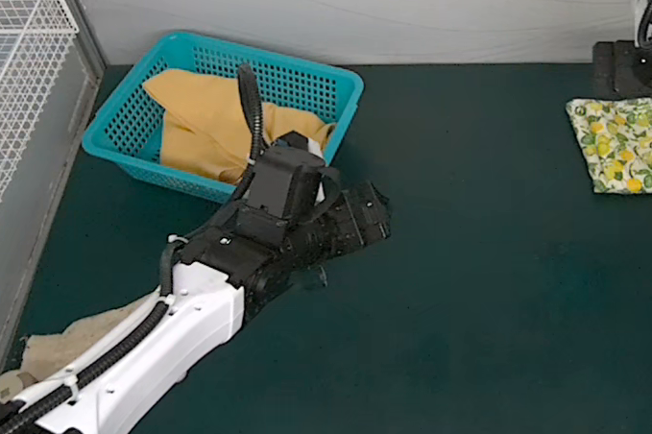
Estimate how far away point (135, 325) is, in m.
0.519
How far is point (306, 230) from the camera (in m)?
0.707
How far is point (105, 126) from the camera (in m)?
1.030
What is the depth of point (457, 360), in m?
0.895
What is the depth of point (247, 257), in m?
0.603
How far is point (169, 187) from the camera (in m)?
1.050
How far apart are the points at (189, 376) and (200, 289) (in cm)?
39.3
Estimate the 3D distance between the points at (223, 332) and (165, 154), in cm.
58.3
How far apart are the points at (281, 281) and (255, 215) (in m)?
0.066
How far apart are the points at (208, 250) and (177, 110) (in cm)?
55.0
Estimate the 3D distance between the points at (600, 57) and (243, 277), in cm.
55.0
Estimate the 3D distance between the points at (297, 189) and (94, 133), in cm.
50.1
